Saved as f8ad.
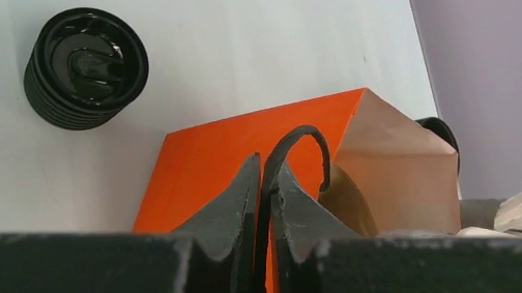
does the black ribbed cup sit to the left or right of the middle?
left

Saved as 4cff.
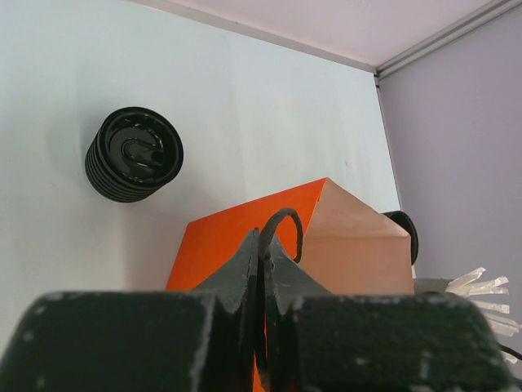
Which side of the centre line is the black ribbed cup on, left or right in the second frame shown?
left

